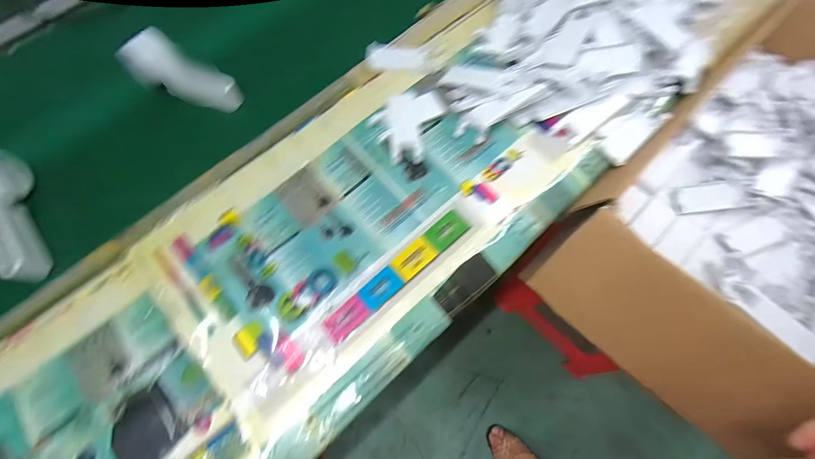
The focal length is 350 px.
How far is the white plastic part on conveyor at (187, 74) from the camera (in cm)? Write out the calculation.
Endpoints: (127, 41), (234, 112)
Actual size ≈ 18.2 cm
Size in pixels = √((234 - 127)² + (112 - 41)²) = 128 px
Distance = focal length · actual size / size in pixels = 350 · 18.2 / 128 = 49.8 cm
